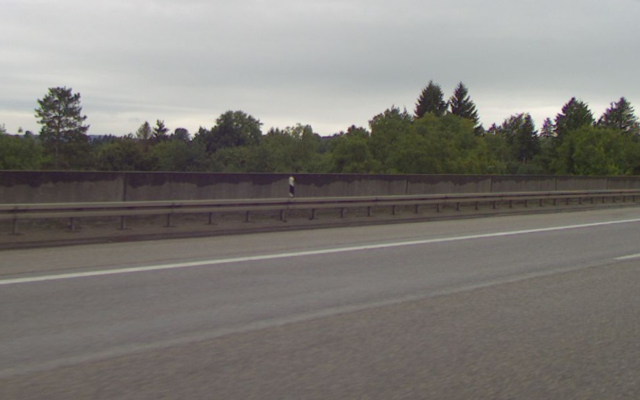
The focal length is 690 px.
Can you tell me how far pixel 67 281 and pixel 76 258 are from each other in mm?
2362

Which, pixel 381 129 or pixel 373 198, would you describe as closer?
pixel 373 198

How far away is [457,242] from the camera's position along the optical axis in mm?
15533

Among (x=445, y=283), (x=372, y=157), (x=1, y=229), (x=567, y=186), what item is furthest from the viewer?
(x=372, y=157)

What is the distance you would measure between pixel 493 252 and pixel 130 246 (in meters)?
6.93

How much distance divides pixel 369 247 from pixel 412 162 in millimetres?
55950

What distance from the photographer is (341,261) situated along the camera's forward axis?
461 inches

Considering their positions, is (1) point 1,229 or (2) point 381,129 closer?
(1) point 1,229

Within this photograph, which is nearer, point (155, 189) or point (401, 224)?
point (155, 189)

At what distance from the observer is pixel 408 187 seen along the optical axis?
1010 inches

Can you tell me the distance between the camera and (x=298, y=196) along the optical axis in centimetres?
1968

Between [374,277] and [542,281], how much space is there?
229 cm

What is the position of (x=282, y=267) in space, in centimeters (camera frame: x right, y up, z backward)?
(-61, -101, -1088)

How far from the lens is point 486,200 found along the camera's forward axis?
2968 cm

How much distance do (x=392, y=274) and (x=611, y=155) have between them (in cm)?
7154

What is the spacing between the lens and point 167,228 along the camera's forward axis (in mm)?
16095

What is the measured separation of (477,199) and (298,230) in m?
13.6

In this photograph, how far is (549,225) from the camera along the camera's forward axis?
68.0ft

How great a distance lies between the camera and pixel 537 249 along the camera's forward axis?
14431 millimetres

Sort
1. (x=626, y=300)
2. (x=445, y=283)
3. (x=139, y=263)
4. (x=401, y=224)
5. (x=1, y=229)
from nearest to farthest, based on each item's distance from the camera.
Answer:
(x=626, y=300), (x=445, y=283), (x=139, y=263), (x=1, y=229), (x=401, y=224)

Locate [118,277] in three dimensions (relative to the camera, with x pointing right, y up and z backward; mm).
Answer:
(-2800, -1042, -9369)

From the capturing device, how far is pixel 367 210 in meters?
23.8

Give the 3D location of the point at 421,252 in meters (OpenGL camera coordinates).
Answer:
(1.83, -0.93, -13.27)
